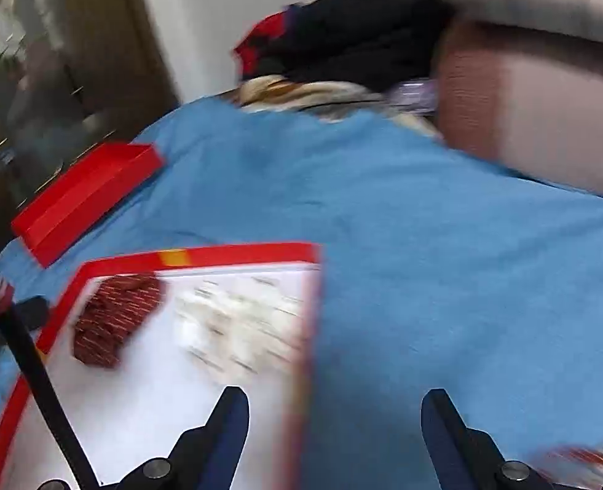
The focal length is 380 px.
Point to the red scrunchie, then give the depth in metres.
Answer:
(116, 316), 0.290 metres

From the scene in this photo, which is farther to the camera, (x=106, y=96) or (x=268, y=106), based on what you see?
(x=106, y=96)

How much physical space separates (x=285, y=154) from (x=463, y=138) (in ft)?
0.754

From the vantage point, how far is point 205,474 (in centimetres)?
7.3

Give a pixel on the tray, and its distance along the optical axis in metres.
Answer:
(307, 366), 0.255 metres

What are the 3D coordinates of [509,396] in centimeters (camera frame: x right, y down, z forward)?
(13.1, 9.3, 19.8)

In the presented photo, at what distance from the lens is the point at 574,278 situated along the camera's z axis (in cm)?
25.6

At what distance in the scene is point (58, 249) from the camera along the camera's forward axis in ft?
1.428

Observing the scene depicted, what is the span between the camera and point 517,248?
29.4cm

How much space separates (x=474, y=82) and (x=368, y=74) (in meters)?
0.176

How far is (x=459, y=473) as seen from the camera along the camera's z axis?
7.3cm

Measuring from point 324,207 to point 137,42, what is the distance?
949 millimetres

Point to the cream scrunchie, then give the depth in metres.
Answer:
(239, 327), 0.245 metres

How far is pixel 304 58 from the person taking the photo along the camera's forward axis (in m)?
0.612

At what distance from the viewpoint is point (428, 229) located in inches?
13.10

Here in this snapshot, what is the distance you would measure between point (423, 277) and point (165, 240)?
0.906 ft

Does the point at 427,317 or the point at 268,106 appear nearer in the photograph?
the point at 427,317

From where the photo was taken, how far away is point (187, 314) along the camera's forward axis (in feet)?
0.780

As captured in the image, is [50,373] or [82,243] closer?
[50,373]

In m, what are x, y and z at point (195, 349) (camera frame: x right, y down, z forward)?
(-0.068, 0.064, 0.227)
